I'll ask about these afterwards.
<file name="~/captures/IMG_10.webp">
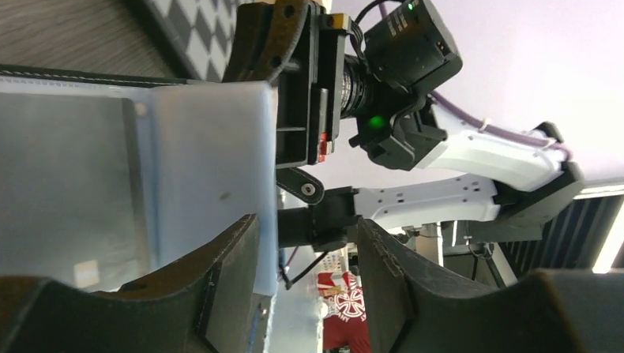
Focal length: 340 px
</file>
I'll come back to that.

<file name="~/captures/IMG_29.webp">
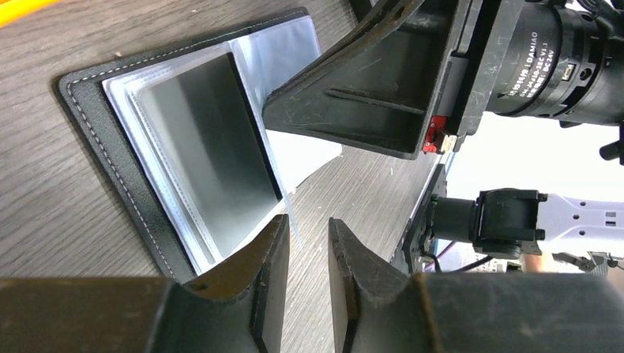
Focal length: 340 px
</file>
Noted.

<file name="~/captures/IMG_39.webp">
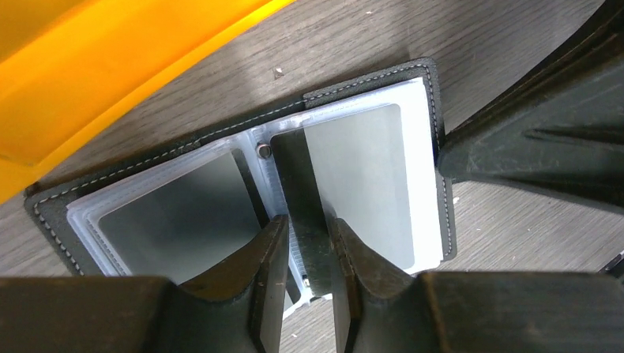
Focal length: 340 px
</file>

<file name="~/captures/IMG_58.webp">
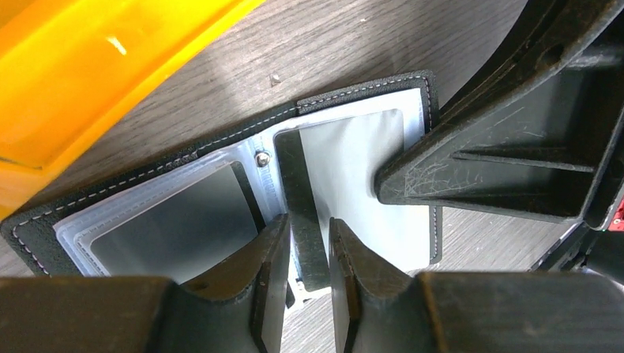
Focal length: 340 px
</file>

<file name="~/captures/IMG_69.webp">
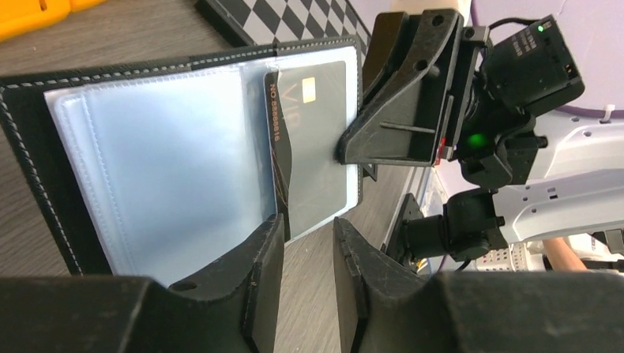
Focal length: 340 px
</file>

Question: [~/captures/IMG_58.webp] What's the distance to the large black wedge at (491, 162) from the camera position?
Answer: Roughly 13.9 cm

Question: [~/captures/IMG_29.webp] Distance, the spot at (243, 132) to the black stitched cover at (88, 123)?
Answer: Roughly 7.9 cm

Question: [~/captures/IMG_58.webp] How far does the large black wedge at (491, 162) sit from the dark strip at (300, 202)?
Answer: Roughly 8.1 cm

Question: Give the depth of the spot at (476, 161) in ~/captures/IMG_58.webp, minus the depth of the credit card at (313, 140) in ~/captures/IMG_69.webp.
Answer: -2.9 cm

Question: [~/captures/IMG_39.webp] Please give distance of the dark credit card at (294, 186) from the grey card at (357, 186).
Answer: Roughly 2.8 cm

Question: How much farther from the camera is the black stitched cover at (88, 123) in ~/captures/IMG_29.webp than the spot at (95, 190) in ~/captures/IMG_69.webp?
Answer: 2.3 cm

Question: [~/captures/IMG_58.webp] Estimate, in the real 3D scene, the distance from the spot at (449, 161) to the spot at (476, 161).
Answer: Roughly 1.1 cm

